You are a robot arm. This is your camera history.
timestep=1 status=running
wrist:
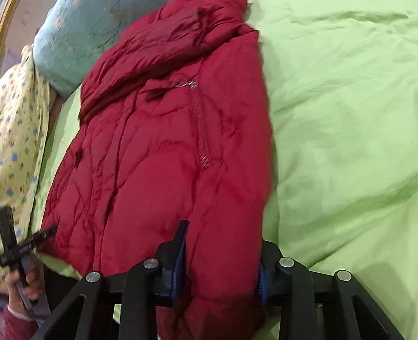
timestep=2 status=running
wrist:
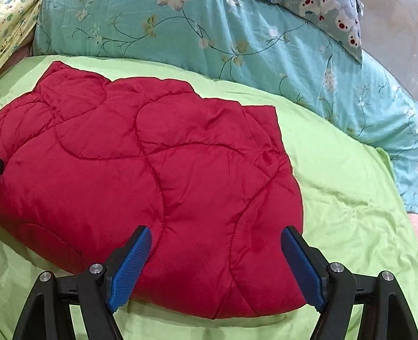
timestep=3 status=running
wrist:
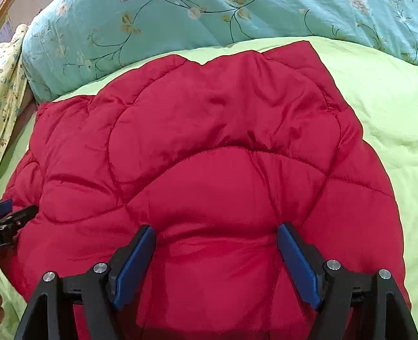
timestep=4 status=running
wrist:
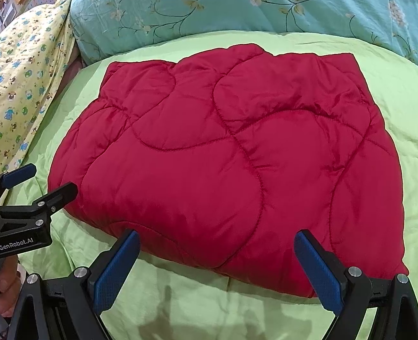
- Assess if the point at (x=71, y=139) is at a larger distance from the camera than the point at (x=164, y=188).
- yes
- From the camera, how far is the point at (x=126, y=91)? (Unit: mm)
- approx. 274 mm
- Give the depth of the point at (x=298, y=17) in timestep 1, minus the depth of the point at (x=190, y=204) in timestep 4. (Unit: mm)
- 63 mm
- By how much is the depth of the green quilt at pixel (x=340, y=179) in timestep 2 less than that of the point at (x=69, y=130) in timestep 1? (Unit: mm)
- 190 mm
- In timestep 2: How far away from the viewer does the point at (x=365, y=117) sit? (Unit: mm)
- approx. 542 mm
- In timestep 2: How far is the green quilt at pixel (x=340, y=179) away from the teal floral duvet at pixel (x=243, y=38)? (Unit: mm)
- approx. 439 mm
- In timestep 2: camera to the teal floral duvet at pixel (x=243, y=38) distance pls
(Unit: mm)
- approx. 447 mm
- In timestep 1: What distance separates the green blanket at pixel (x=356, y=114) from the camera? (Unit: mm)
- approx. 128 mm
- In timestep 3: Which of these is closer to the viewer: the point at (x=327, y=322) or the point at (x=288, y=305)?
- the point at (x=327, y=322)
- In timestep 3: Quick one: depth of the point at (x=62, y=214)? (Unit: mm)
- approx. 112 mm
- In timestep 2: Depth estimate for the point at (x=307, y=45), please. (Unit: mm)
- approx. 458 mm
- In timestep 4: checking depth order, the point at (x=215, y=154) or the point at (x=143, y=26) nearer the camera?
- the point at (x=215, y=154)
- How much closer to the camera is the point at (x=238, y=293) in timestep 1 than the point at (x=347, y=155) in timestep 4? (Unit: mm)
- 86 mm
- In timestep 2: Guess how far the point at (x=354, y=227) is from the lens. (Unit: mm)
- approx. 287 mm
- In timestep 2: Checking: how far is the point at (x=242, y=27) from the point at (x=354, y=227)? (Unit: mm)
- approx. 546 mm
